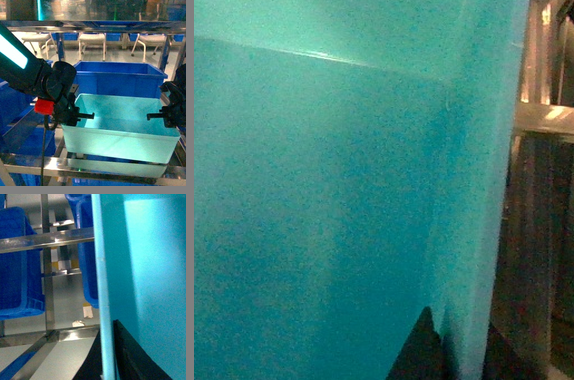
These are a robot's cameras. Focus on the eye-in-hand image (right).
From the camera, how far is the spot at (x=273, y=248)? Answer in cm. 19.2
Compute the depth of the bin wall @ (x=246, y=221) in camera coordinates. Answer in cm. 19.5
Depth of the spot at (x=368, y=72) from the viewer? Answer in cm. 21.0
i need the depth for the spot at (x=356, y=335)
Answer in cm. 17.9
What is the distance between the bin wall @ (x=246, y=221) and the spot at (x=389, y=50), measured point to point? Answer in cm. 9.7
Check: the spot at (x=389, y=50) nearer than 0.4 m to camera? yes
